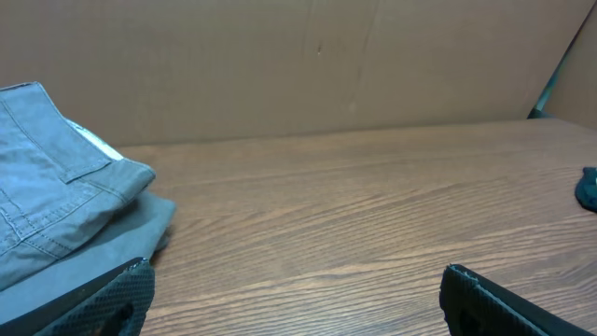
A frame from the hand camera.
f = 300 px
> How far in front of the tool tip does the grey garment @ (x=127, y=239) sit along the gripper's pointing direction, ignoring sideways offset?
15.6 cm.
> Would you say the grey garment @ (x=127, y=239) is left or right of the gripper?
Left.
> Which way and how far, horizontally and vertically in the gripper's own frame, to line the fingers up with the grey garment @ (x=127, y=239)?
Left: 16.3 cm and down: 11.4 cm.
